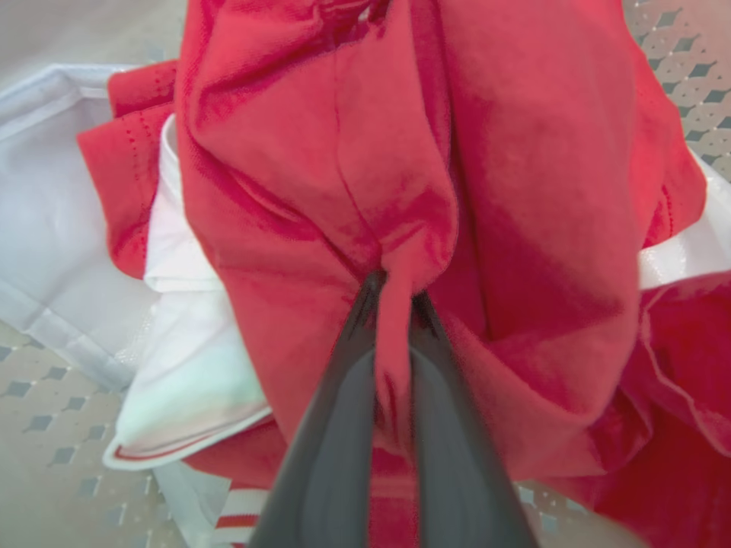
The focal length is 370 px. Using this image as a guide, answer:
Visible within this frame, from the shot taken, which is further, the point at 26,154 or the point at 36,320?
the point at 36,320

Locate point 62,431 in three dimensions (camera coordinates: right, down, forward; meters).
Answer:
(-0.099, 0.052, 0.123)

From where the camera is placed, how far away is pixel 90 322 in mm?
142

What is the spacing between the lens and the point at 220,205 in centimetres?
10.1

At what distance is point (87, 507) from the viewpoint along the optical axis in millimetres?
117

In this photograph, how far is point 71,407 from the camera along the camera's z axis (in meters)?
0.13

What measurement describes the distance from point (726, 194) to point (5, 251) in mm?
271

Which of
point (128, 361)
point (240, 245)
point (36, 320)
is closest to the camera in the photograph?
point (240, 245)

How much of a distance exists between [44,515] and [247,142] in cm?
12.0

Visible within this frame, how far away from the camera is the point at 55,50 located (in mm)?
100

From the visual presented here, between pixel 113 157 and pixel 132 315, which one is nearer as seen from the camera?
pixel 113 157

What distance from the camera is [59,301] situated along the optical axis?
0.13 metres

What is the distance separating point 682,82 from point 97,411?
10.50 inches

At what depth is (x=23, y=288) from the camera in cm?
11.9

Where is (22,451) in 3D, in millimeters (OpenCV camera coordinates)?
(-101, 53, 110)

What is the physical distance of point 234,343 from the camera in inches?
4.13

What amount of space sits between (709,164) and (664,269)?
52mm
